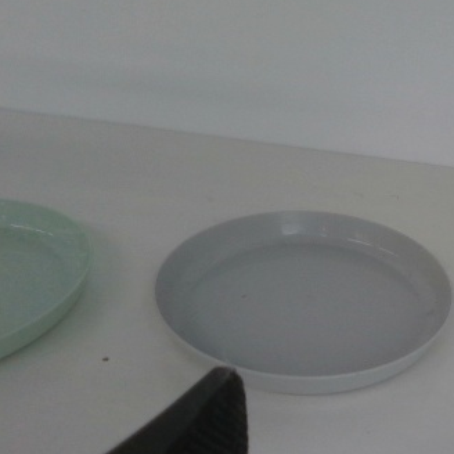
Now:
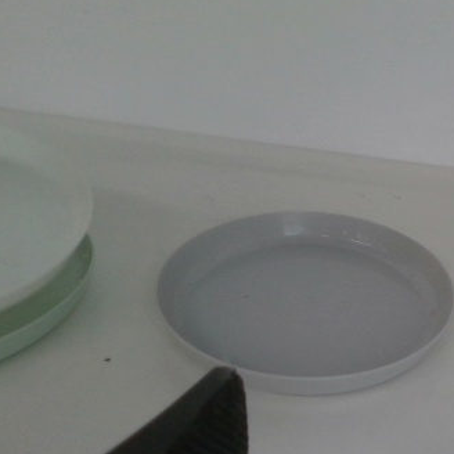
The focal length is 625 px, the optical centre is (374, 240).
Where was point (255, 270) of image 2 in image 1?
[253, 270]
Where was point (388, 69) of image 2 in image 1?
[386, 68]
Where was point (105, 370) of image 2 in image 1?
[103, 370]
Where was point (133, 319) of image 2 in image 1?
[131, 318]
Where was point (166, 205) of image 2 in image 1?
[164, 204]
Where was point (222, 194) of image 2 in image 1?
[220, 193]
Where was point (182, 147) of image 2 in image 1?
[179, 146]
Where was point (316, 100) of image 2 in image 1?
[314, 99]
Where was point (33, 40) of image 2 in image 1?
[31, 39]
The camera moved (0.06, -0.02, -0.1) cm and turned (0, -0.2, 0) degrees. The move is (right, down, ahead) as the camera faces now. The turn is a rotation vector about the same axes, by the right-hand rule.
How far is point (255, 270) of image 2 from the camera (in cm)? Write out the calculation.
In image 1: (253, 270)
Lens distortion: small
Corrected for the turn = (253, 270) rotated by (0, 0.2, 0) degrees = (255, 270)
Shift in x = 255 - 255 = 0 px, too small to triangulate
Depth ≈ 43.7 cm
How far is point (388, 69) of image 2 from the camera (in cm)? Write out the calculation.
In image 1: (386, 68)
Lens distortion: small
Corrected for the turn = (386, 68) rotated by (0, 0.2, 0) degrees = (388, 68)
Shift in y = 68 - 69 = -1 px, too small to triangulate
Depth ≈ 60.1 cm
